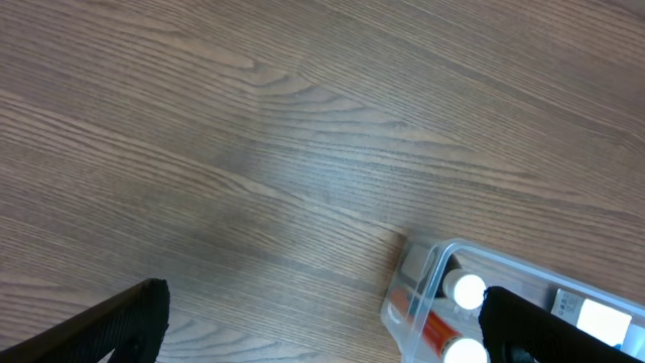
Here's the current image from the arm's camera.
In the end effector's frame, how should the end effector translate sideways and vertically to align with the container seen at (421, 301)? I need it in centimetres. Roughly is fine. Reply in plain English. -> The in-plane displacement from the gripper axis to the container seen at (421, 301) amounts to 9 centimetres right and 15 centimetres down.
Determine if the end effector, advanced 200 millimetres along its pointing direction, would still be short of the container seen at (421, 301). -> nope
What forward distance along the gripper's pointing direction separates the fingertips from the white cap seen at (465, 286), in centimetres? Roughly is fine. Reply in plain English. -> The white cap seen at (465, 286) lies ahead of the gripper tips, along the gripper axis, by 14 centimetres.
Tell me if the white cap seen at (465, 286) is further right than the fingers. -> yep
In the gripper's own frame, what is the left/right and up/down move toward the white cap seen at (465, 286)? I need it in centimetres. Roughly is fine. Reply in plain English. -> The in-plane displacement from the gripper axis to the white cap seen at (465, 286) amounts to 12 centimetres right and 13 centimetres down.
